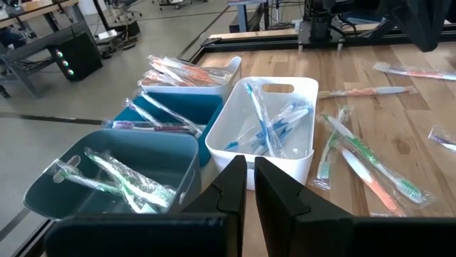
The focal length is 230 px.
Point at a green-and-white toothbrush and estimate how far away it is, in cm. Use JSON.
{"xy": [407, 188], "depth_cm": 28.2}
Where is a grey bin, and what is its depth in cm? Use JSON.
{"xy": [159, 153], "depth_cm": 35.9}
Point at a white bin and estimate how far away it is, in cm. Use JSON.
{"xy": [238, 113], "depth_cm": 41.2}
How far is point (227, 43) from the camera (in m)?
0.79
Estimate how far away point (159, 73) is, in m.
0.49
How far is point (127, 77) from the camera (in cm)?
293.7
